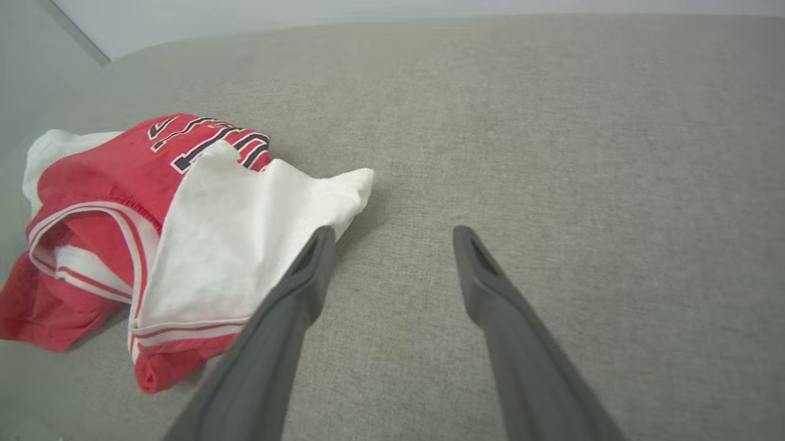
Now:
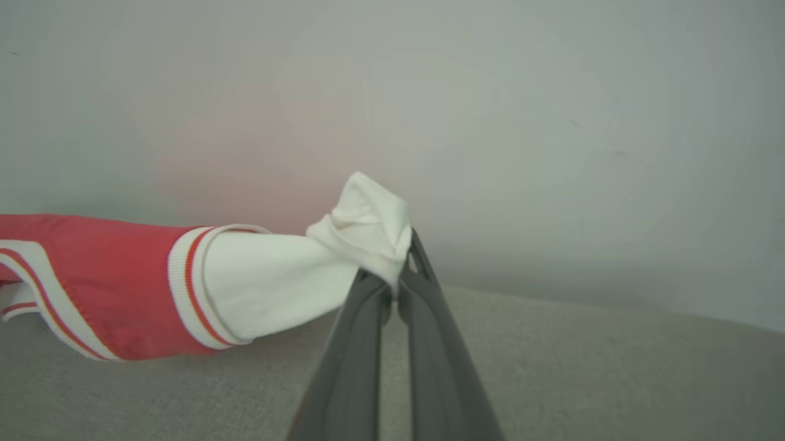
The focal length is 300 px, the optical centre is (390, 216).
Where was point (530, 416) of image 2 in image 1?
[626, 36]
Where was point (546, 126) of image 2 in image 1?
out of view
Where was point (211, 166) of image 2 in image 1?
out of view
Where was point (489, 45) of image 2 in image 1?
out of view
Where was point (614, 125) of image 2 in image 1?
out of view
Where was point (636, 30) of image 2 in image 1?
out of view
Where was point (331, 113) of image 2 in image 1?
out of view
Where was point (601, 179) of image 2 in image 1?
out of view
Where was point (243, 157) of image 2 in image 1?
out of view
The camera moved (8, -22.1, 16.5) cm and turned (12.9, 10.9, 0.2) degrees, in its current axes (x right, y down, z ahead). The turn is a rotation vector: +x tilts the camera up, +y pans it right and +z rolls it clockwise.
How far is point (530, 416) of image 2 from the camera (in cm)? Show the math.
In image 1: (626, 36)
Lens distortion: too large to triangulate
Estimated depth: about 17.4 cm
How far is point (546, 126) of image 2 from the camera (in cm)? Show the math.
In image 1: out of view, so can't triangulate
Estimated depth: about 27.1 cm
